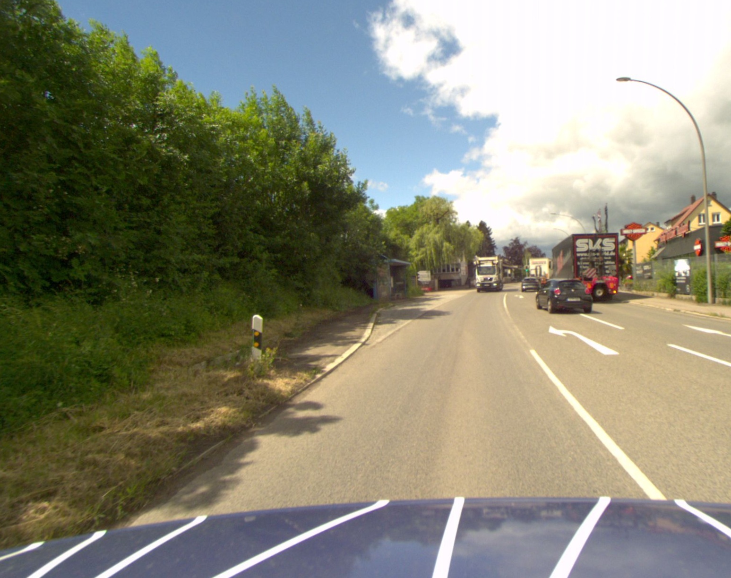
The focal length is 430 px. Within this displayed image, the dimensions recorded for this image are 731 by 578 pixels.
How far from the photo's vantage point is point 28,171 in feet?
23.9

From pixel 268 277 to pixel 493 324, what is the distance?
7.72 meters

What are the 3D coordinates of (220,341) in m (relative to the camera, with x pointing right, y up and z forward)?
(-2.96, -1.13, 10.33)

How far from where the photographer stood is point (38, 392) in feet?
17.5

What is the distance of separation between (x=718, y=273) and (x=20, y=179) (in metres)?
21.4

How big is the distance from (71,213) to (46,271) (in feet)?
3.39

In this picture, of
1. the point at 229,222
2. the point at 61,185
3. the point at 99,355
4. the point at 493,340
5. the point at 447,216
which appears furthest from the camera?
the point at 447,216

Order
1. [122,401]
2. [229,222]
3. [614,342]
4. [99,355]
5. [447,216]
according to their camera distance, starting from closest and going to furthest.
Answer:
1. [99,355]
2. [122,401]
3. [614,342]
4. [229,222]
5. [447,216]

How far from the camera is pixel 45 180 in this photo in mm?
8021

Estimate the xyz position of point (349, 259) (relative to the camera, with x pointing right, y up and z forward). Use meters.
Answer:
(-0.64, 1.89, 28.24)

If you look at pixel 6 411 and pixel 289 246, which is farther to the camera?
pixel 289 246

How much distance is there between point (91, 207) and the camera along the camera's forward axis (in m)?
8.41

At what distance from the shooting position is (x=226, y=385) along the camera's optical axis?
22.1 feet

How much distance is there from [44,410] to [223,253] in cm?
859

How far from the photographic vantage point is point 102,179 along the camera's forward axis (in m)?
8.78

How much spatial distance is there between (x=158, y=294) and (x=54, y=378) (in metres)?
5.61

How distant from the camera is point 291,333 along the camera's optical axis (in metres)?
13.4

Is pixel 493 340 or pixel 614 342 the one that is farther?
pixel 493 340

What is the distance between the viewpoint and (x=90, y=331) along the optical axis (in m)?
7.17

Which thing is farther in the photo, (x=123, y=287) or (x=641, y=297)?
(x=641, y=297)

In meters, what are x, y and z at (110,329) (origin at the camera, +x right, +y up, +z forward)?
(-3.66, -0.60, 7.50)

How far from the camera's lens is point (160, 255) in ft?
33.0

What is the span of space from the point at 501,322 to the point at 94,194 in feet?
38.1
